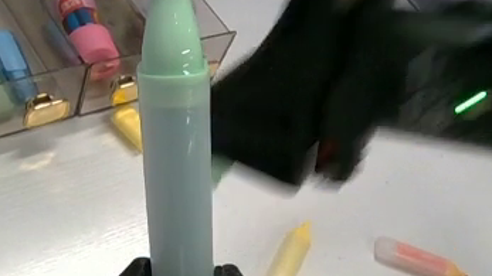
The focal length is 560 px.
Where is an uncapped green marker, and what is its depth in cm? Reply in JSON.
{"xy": [176, 106], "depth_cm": 10.2}
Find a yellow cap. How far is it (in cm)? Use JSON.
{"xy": [126, 128], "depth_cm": 48.7}
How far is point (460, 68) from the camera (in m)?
0.202
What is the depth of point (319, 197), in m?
0.539
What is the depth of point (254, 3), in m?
0.661
